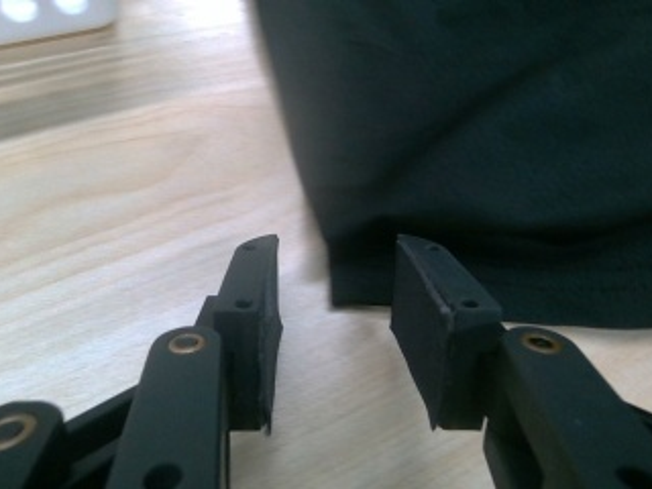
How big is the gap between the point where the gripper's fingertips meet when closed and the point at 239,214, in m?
0.033

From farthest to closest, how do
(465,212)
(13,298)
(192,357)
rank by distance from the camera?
(465,212), (13,298), (192,357)

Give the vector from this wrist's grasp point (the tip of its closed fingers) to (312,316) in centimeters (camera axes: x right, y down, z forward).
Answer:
(-0.5, 1.2, 0.5)

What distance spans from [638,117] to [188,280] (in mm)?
167

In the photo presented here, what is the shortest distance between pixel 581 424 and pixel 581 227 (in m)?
0.095

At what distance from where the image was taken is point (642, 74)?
6.85 inches

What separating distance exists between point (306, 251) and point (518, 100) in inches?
3.76

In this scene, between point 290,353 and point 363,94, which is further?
point 363,94

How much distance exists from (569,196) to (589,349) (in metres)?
0.046

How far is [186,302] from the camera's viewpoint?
4.44 inches

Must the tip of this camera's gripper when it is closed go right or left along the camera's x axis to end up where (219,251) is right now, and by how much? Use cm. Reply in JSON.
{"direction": "left", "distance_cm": 3.1}

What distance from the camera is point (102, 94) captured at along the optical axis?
132 mm

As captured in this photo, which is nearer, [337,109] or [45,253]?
[45,253]

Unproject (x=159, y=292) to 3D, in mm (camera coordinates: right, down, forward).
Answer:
(-43, 12, 112)

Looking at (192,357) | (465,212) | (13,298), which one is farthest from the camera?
(465,212)

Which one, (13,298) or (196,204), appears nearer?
(13,298)

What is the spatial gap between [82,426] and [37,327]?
0.180ft

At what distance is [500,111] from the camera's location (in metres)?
0.153

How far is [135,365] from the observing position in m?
0.103

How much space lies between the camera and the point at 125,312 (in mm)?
108

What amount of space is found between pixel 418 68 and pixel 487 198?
58mm

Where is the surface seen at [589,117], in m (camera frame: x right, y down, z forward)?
(0.093, -0.045, 0.163)

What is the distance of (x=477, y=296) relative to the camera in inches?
2.99

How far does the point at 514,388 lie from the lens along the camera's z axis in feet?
0.214

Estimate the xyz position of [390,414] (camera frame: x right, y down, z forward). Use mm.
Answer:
(16, 43, 114)

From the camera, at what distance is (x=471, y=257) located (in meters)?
0.125

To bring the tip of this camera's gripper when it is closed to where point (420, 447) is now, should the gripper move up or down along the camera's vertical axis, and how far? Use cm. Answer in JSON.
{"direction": "down", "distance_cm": 4.3}
